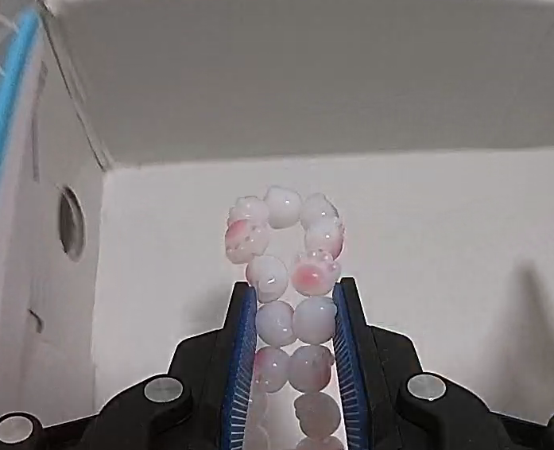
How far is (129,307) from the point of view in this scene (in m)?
0.236

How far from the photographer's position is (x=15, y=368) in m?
0.137

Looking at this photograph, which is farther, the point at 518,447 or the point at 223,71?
the point at 223,71

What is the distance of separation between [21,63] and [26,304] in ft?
0.283

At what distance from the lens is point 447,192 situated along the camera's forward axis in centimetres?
27.6

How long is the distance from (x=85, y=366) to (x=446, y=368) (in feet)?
0.573

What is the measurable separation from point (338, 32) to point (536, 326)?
0.186 metres

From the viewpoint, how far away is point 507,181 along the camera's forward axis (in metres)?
0.282

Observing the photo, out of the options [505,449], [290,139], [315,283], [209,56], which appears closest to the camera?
[505,449]

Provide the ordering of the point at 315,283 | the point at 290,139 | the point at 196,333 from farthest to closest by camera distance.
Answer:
the point at 290,139 > the point at 196,333 > the point at 315,283

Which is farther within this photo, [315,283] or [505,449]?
[315,283]

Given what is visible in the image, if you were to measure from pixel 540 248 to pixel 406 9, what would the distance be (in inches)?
6.47

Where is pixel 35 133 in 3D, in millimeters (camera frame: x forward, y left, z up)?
(170, 94, 34)

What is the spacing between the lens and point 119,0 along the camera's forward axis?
6.80 inches

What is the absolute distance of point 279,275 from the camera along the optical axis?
0.387 feet

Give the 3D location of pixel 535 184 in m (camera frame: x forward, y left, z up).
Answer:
(0.283, -0.166, 0.024)

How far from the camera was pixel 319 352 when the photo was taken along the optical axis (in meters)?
0.111

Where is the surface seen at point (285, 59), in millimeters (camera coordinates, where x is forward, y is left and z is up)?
(213, -4, 75)

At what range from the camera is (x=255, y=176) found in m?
0.274

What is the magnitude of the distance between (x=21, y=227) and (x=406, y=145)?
0.705ft

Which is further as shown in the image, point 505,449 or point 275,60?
point 275,60

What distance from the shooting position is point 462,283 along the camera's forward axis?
250 millimetres
